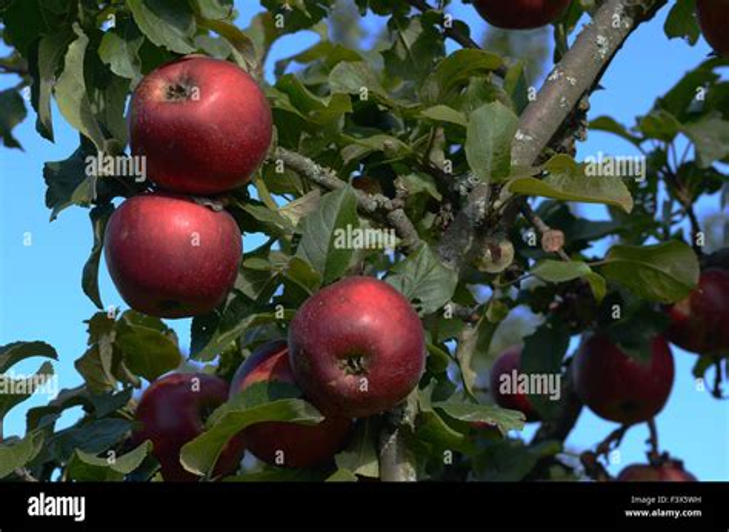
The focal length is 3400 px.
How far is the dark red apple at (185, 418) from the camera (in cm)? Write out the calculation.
Edge pixels: (134, 437), (241, 438)
Physical size ≈ 5.8 cm
Size in pixels = √((241 - 134)² + (438 - 437)²) = 107 px
Depth = focal length · physical size / size in pixels = 3400 · 5.8 / 107 = 184.3 cm
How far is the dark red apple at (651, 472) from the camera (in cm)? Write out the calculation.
Edge pixels: (616, 478), (696, 478)
Physical size ≈ 5.0 cm
Size in pixels = 696 - 616 = 80 px
Depth = focal length · physical size / size in pixels = 3400 · 5.0 / 80 = 212.5 cm
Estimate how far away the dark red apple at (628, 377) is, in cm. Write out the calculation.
Edge pixels: (573, 379), (674, 379)
Physical size ≈ 6.2 cm
Size in pixels = 674 - 573 = 101 px
Depth = focal length · physical size / size in pixels = 3400 · 6.2 / 101 = 208.7 cm
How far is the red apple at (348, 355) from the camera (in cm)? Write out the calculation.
Edge pixels: (357, 275), (356, 418)
Physical size ≈ 7.1 cm
Size in pixels = √((357 - 356)² + (418 - 275)²) = 143 px
Depth = focal length · physical size / size in pixels = 3400 · 7.1 / 143 = 168.8 cm
